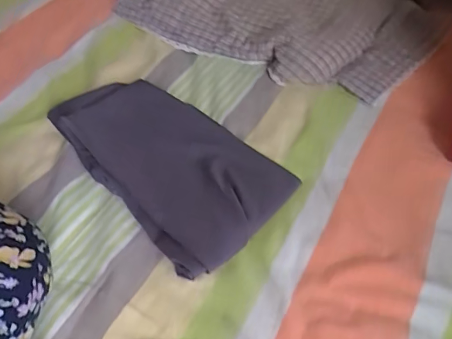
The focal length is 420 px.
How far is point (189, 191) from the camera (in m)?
0.50
